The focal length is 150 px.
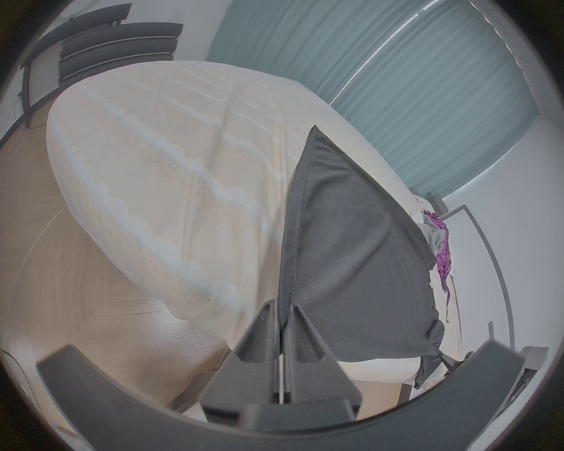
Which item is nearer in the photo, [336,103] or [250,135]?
[250,135]

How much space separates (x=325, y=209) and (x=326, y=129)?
389 millimetres

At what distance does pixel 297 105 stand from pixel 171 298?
0.598 meters

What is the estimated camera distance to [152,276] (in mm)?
94

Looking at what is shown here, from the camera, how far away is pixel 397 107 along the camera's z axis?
0.971 m

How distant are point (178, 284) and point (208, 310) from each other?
1.18 inches

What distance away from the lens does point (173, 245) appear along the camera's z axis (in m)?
0.098

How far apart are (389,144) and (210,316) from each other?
1854 mm

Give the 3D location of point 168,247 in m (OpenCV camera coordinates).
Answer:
(-0.083, 0.016, 0.096)

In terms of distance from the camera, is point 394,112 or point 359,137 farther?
point 394,112

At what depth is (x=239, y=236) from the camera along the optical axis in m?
0.127

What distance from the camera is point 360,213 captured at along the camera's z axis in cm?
24.8

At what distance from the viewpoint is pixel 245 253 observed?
0.403 ft

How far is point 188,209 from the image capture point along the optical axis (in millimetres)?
112

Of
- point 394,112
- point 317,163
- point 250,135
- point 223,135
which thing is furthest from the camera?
point 394,112

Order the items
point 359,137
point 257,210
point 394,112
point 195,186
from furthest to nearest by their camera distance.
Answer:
point 394,112 → point 359,137 → point 257,210 → point 195,186

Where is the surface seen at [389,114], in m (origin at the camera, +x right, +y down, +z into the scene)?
(1.024, -1.056, 1.043)

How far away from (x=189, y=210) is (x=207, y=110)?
177 mm

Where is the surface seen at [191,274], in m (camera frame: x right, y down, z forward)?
(-0.066, 0.035, 0.098)

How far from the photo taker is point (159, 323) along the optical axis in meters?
0.318

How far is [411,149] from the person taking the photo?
1.163 m

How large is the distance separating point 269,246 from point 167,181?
10.9cm

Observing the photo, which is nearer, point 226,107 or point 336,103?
point 226,107
